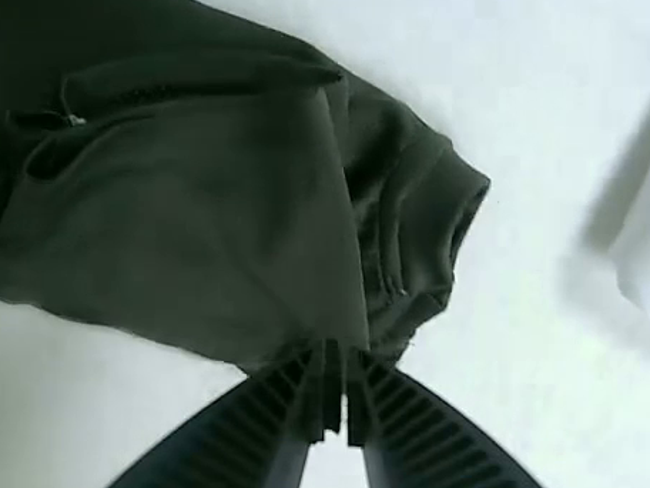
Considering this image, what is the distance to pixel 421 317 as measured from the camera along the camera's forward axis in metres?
0.226

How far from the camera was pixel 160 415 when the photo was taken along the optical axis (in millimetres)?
249

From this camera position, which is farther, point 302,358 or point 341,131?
point 341,131

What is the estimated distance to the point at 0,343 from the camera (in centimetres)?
24.6

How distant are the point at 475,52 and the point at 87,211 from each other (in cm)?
13.9

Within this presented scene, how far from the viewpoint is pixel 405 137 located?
0.208 m

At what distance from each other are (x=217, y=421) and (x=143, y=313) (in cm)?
12.5

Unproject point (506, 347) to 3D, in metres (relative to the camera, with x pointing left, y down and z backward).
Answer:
(-0.069, 0.039, -0.239)

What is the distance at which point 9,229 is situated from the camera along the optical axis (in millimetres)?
215

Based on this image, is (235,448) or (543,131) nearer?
(235,448)

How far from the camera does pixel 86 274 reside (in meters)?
0.218

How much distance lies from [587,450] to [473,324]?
71 mm

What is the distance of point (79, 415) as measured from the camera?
0.250 metres

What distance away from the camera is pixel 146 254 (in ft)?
0.707

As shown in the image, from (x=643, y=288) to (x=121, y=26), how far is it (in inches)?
7.41

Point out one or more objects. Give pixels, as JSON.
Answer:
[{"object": "dark shirt", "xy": [177, 200]}]

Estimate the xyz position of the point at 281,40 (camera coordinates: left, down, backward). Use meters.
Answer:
(0.014, -0.066, -0.213)

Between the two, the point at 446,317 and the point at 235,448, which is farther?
the point at 446,317
